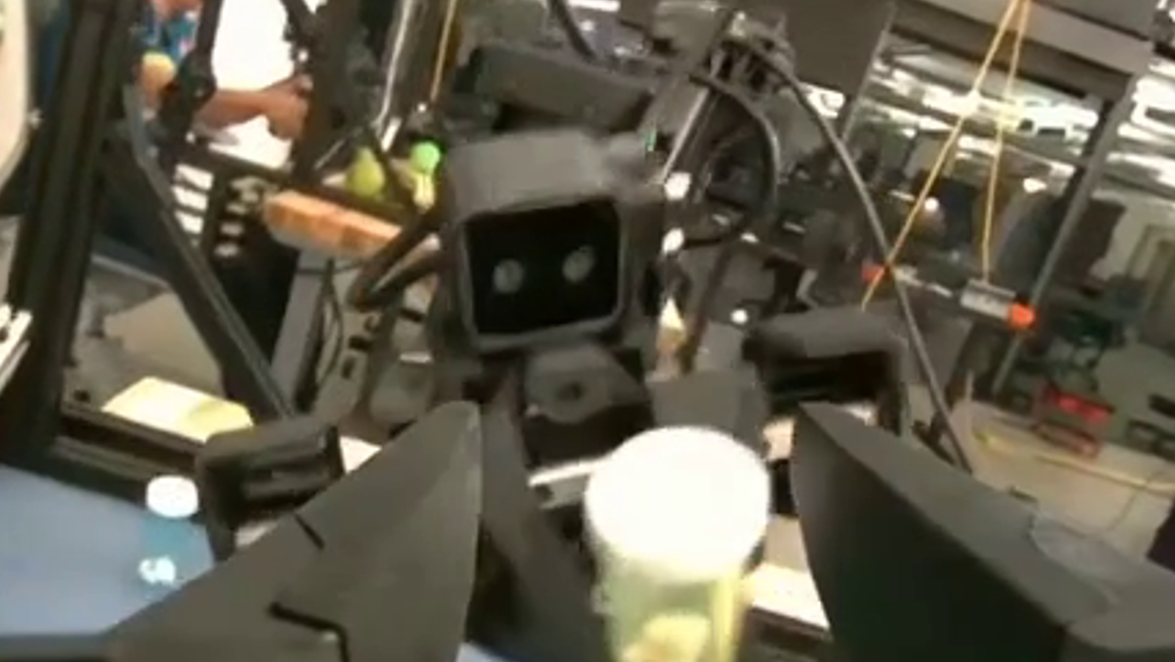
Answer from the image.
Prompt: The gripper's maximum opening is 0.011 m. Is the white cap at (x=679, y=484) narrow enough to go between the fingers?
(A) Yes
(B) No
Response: (B)

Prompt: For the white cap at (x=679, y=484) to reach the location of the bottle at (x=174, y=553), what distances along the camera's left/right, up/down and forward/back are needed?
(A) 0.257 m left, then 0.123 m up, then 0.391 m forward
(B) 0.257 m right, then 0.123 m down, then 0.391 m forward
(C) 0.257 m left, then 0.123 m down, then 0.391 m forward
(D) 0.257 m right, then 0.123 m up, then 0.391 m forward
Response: (C)

